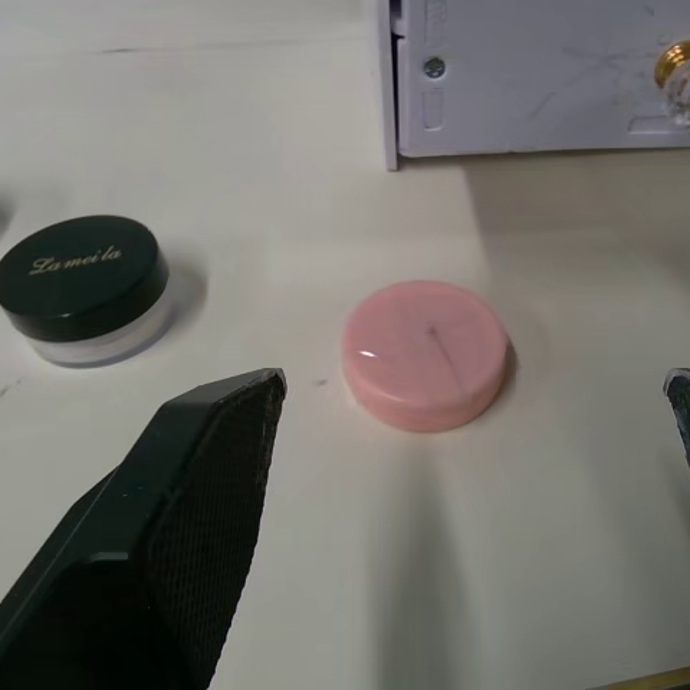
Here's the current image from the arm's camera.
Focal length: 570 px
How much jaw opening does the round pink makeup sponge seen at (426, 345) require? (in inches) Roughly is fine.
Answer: 2
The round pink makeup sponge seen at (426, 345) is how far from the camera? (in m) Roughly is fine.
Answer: 0.19
